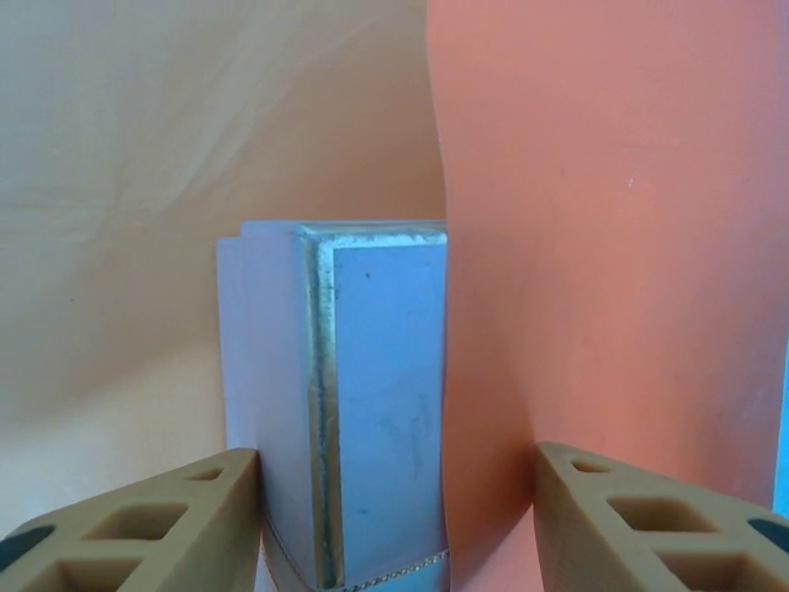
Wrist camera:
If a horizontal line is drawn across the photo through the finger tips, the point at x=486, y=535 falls below it.
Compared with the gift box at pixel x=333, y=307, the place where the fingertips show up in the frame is lower.
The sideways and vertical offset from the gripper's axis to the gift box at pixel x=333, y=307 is 0.8 cm to the left and 4.2 cm up.
